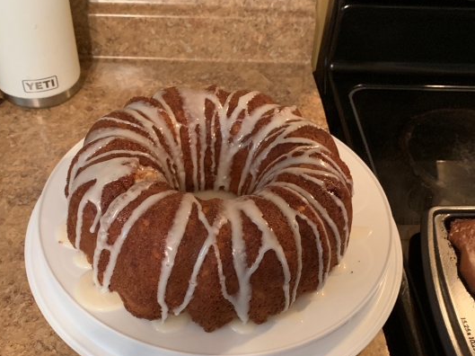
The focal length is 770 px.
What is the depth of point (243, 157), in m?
0.76
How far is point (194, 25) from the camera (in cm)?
95.3
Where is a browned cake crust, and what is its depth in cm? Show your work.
Pixel: (206, 229)
Endpoints: (65, 194), (351, 213)
Span in the image = sqrt((351 - 65)^2 + (213 - 194)^2) = 287 px
Actual span ≈ 24.9 cm
Distance = focal length * actual span / span in the image = 770 * 24.9 / 287 = 66.8 cm
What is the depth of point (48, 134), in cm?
89.8
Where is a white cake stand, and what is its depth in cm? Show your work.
Pixel: (224, 347)
Endpoints: (47, 317), (391, 307)
Span in the image = sqrt((391 - 47)^2 + (317 - 307)^2) = 344 px
Actual span ≈ 29.9 cm
Distance = focal length * actual span / span in the image = 770 * 29.9 / 344 = 66.9 cm
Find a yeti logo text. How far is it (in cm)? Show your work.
Pixel: (39, 84)
Endpoints: (23, 87), (57, 82)
Span in the image = sqrt((57 - 23)^2 + (87 - 82)^2) = 34 px
Actual span ≈ 3.9 cm
Distance = focal length * actual span / span in the image = 770 * 3.9 / 34 = 88.3 cm
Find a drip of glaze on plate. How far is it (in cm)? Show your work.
Pixel: (95, 295)
Endpoints: (75, 284), (122, 307)
Span in the image = sqrt((122 - 75)^2 + (307 - 284)^2) = 52 px
Actual span ≈ 4.6 cm
Distance = focal length * actual span / span in the image = 770 * 4.6 / 52 = 68.1 cm
